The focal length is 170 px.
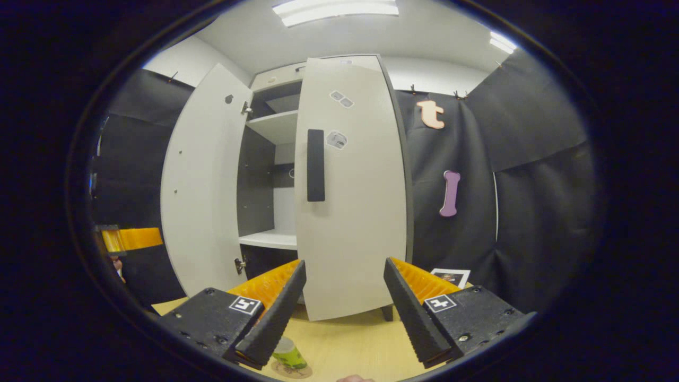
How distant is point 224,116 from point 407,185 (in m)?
0.55

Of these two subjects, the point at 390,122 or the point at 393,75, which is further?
the point at 393,75

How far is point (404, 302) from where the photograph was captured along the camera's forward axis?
0.09 meters

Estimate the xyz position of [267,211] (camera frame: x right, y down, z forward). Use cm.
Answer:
(-30.6, 7.8, 66.5)

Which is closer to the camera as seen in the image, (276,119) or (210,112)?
(210,112)

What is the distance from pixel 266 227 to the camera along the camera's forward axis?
0.65 m

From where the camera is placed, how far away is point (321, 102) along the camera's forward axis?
355 mm

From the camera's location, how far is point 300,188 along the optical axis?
32.9 cm

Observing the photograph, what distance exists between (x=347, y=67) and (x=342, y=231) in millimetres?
543

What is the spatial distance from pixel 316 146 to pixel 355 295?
0.39 meters

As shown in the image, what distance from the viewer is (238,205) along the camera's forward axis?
479 millimetres

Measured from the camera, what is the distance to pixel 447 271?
0.55m

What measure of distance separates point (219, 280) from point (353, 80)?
75.6 centimetres

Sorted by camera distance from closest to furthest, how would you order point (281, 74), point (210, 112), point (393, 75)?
point (210, 112) < point (281, 74) < point (393, 75)

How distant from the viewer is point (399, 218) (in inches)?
14.81

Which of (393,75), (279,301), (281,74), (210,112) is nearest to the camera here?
(279,301)

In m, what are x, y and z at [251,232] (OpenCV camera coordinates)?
(-0.320, 0.152, 0.540)

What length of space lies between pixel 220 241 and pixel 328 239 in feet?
1.04

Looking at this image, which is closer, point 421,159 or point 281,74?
point 281,74

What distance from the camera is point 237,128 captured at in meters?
0.43

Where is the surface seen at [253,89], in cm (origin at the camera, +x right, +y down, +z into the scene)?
(-32.7, -45.3, 46.0)

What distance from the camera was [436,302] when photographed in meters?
0.06

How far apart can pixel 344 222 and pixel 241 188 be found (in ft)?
1.23
